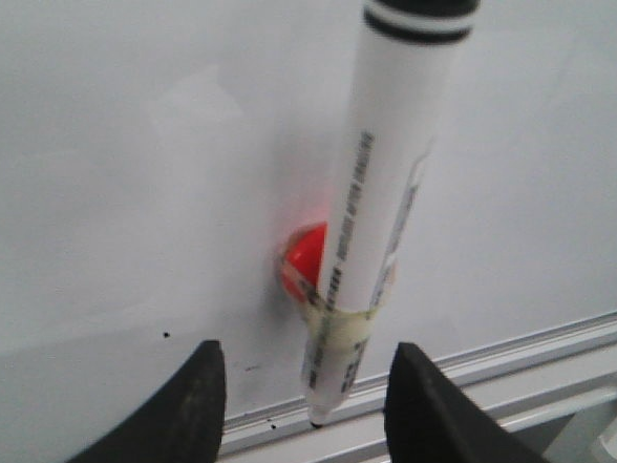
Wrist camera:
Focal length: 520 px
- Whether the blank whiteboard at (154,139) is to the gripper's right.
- no
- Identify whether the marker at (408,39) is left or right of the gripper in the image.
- Pretty sure it's right.
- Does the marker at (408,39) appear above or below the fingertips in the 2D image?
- In the 2D image, the marker at (408,39) is above the fingertips.
